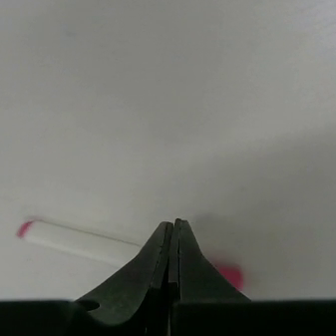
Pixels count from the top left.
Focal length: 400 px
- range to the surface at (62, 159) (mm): 212
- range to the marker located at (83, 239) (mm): 217
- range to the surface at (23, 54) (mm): 209
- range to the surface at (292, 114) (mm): 155
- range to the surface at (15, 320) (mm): 33
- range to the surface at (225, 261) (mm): 182
